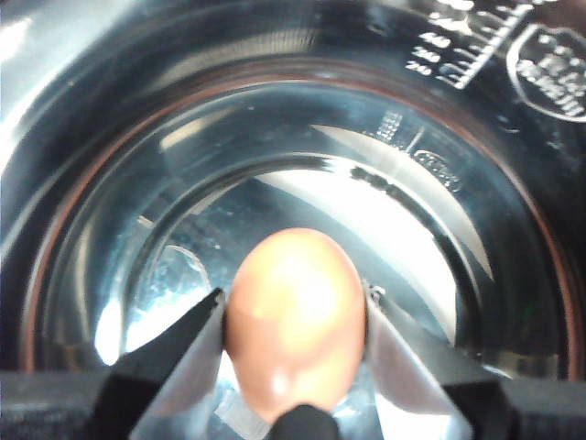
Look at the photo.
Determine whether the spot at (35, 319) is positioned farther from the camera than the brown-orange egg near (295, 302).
yes
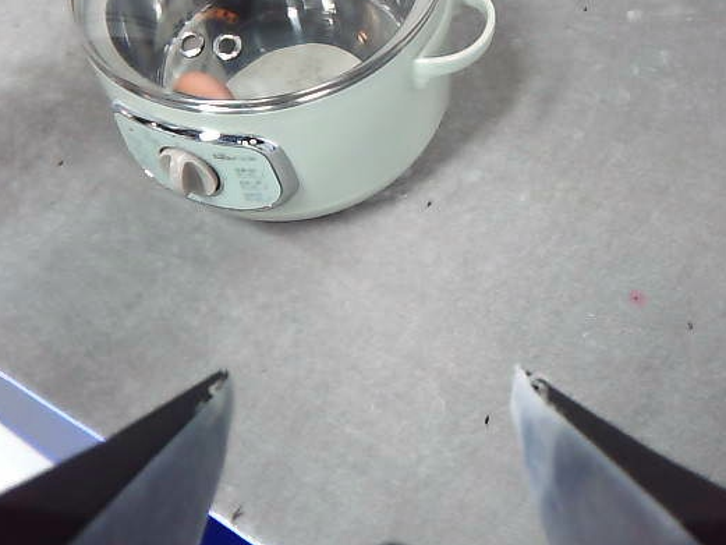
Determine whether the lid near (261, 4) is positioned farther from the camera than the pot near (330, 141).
yes
